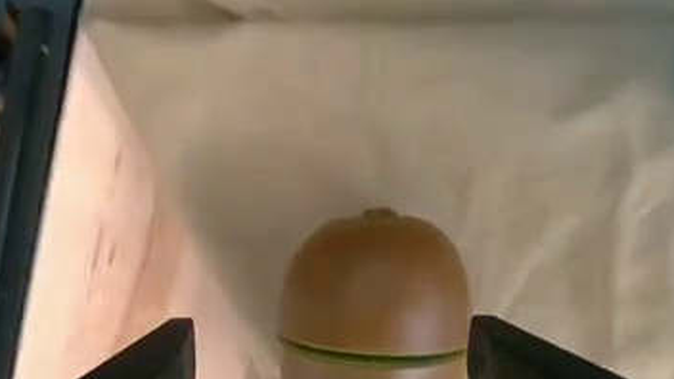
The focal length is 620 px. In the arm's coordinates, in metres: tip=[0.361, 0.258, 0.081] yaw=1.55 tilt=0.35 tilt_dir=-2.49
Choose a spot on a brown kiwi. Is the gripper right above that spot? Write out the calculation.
Brown kiwi: at (374, 356)
Spot straight below the gripper: (362, 304)
Offset right in the image ≈ 0.003 m
Offset up in the image ≈ -0.013 m
Image right, in the arm's axes = (cos(yaw), sin(yaw)) = (cos(1.55), sin(1.55)) = (0.021, 1.000)
Image up, in the arm's axes = (-sin(yaw), cos(yaw)) = (-1.000, 0.021)
Move = offset right · image right + offset up · image up = 0.003 · (0.021, 1.000) + (-0.013) · (-1.000, 0.021) = (0.013, 0.003) m
Goal = tip + move = (0.361, 0.258) + (0.013, 0.003) = (0.374, 0.261) m
Distance to move = √(0.013² + 0.003²) = 0.013 m
Lined up (within 0.02 m)? 0.013 < 0.02, so yes
